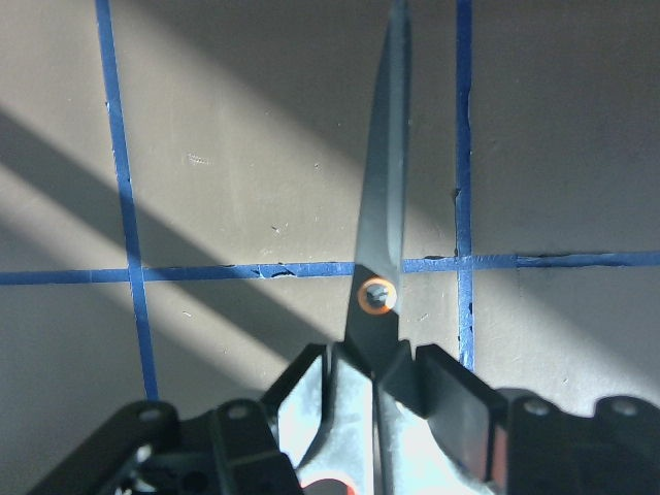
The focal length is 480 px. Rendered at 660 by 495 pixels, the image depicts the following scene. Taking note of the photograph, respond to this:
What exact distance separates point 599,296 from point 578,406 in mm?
84

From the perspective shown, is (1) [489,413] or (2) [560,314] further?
(2) [560,314]

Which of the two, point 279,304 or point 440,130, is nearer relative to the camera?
point 440,130

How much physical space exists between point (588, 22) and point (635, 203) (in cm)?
12.2

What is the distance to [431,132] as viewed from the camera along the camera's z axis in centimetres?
32.0

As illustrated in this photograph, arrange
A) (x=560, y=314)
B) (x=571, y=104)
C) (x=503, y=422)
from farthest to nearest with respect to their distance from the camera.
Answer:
(x=560, y=314) > (x=571, y=104) > (x=503, y=422)

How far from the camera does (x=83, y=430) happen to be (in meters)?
0.374

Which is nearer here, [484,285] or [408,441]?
[408,441]

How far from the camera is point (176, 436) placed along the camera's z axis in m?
0.103

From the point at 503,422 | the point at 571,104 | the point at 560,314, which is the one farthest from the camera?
the point at 560,314

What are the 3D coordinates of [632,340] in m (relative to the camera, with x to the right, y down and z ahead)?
(0.208, 0.067, 0.339)

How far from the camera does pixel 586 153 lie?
1.044 feet

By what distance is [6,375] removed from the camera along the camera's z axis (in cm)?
36.9

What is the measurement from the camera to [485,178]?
1.063ft

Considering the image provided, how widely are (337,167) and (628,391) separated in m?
0.264

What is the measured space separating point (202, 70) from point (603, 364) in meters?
0.346

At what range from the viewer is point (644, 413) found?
0.334 feet

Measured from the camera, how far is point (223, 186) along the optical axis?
0.334 meters

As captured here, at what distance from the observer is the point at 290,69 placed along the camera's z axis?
1.041 feet

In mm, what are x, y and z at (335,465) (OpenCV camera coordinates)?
(-1, 58, 127)

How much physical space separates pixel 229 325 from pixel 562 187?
0.824 ft

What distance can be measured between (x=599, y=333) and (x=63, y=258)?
0.388 m

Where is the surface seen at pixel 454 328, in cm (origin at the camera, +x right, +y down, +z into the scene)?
(8.2, 5.9, 34.3)
